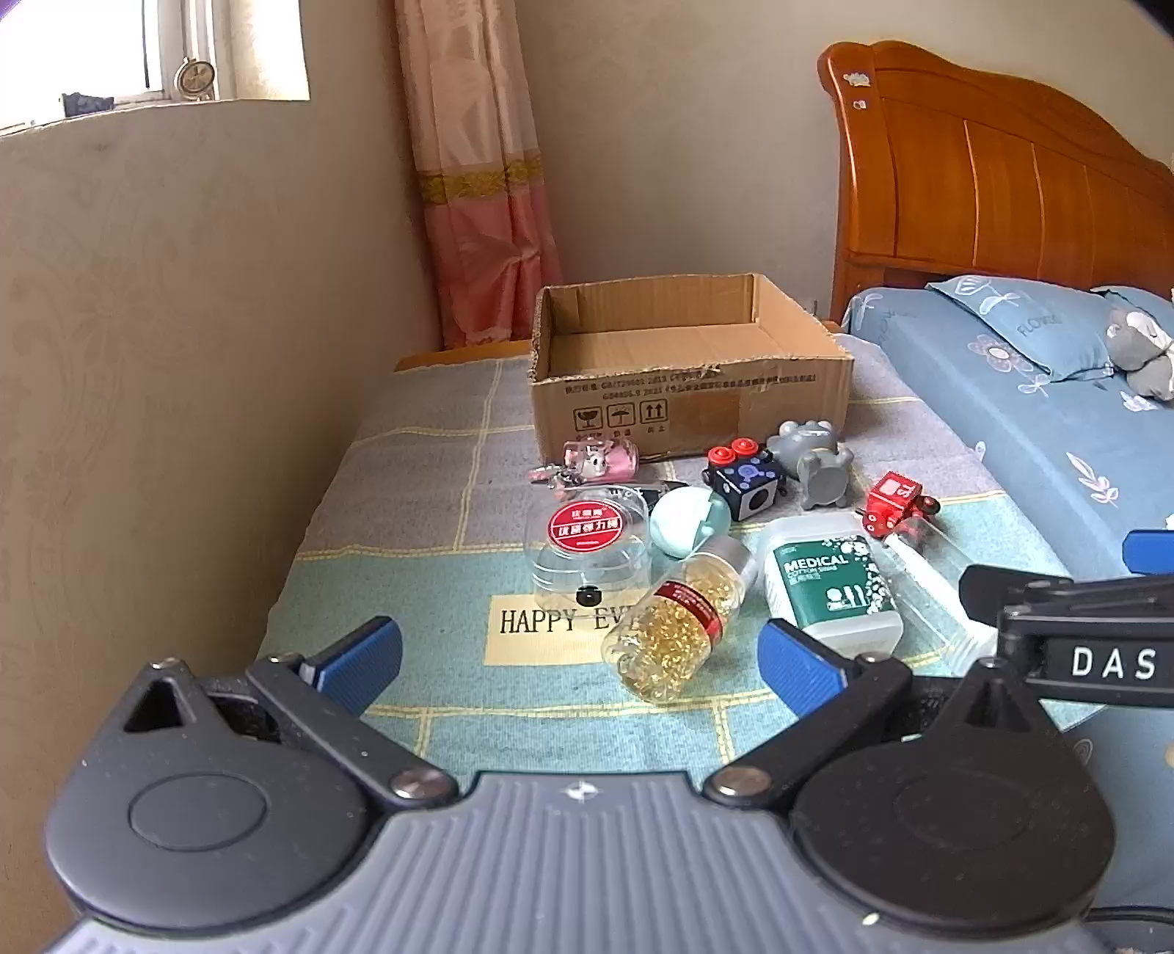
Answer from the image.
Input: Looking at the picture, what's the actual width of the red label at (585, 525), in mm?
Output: 44 mm
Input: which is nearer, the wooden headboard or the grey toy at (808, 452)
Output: the grey toy
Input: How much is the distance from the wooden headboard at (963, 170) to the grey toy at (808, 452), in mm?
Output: 1212 mm
